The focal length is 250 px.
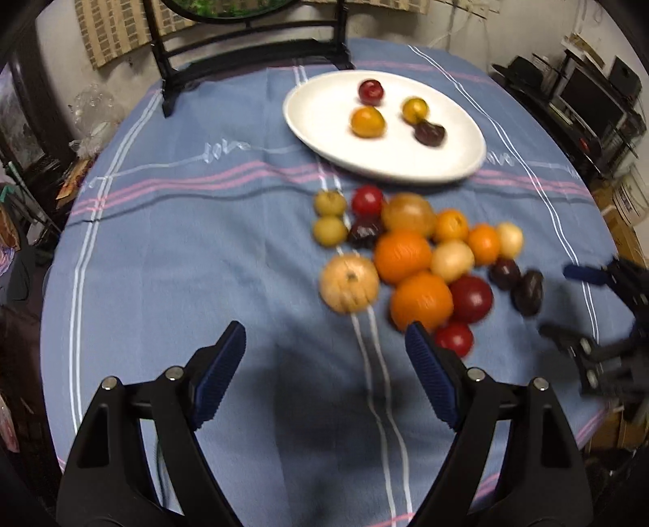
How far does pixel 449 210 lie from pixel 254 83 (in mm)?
385

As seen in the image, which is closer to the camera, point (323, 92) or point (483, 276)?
point (483, 276)

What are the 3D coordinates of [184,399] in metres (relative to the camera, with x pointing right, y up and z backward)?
(-0.045, -0.046, -0.061)

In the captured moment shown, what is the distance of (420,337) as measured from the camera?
0.098 meters

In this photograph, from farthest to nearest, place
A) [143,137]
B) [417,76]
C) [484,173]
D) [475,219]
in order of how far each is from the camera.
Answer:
1. [417,76]
2. [143,137]
3. [484,173]
4. [475,219]

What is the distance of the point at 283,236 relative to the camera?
0.214 meters

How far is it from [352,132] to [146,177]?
26.6 cm

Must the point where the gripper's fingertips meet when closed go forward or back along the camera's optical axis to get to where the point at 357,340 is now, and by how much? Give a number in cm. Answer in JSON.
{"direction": "forward", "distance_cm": 4.5}

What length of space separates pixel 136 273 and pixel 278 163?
0.619ft

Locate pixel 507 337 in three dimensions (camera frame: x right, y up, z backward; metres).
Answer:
(0.167, -0.073, -0.173)

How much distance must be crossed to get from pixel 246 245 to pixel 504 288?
240mm

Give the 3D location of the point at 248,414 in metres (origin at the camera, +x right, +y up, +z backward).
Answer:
(-0.055, -0.114, -0.147)

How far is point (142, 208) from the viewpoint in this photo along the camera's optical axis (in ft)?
0.731

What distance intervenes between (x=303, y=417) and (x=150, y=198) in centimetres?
26.9

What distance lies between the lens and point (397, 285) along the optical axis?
18.5 cm

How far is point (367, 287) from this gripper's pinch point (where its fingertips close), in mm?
53

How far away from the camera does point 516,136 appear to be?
303mm

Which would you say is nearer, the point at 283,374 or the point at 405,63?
the point at 283,374

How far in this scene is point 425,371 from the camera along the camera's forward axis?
87 millimetres

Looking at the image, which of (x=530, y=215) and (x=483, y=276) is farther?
(x=530, y=215)

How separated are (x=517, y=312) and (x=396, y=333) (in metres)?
0.131

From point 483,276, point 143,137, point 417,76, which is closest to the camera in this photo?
point 483,276

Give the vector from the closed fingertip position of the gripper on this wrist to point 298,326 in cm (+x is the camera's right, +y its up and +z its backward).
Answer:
(-1.9, -1.7, -4.9)

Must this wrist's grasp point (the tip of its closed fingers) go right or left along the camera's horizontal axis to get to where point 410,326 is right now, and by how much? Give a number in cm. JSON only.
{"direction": "right", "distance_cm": 4.1}

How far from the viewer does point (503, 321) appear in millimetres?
181

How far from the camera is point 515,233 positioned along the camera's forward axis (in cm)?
18.8

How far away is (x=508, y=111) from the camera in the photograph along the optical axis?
13.45 inches
